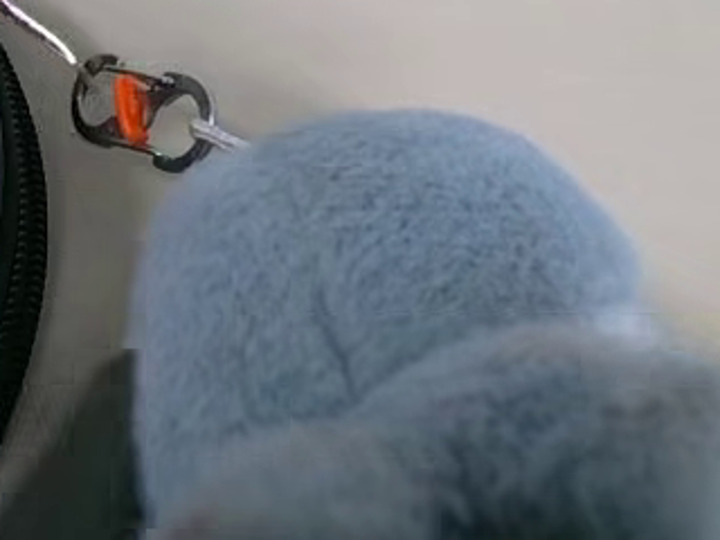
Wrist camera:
- Does the gap between the lens and the grey plush ball @ 406,415 exceed 10 cm?
- no
- Does the gap between the lens and the small metal snap hook @ 145,115 exceed 22 cm?
- no
- Does the gap between the lens and the spot at 545,228 exceed 20 cm?
- no
- Does the gap between the lens and the spot at 376,158 exceed 5 cm?
- yes
- Does the gap between the lens and the spot at 235,394 exceed 20 cm?
- no
- Does the gap between the lens and the spot at 14,10 exceed 40 cm?
- no
- Find the depth of the spot at 273,388. (Unit: centimeters)
- approximately 6.8 cm
